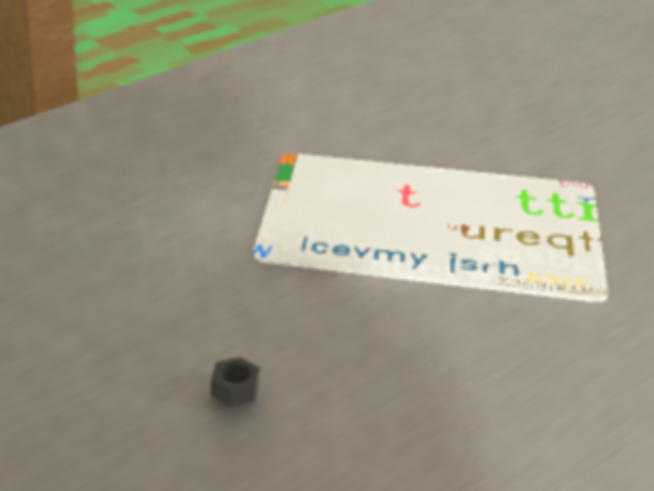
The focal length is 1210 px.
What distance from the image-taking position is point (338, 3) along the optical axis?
2.386 m

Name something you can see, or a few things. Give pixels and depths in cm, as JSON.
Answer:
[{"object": "nut", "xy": [236, 373], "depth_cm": 26.3}, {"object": "card", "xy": [434, 225], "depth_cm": 31.8}]

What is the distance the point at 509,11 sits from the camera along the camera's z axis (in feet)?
1.445

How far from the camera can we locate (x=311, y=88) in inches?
15.04

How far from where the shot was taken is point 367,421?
10.08 inches

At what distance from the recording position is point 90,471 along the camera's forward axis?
0.239 metres

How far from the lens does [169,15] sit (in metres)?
2.301

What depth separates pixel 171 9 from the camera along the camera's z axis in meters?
2.326

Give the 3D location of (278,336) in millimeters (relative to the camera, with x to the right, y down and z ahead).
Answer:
(-11, 21, 278)

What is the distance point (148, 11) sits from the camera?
2.313 m

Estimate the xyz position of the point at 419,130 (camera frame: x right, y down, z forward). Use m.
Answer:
(0.027, -0.035, 0.363)
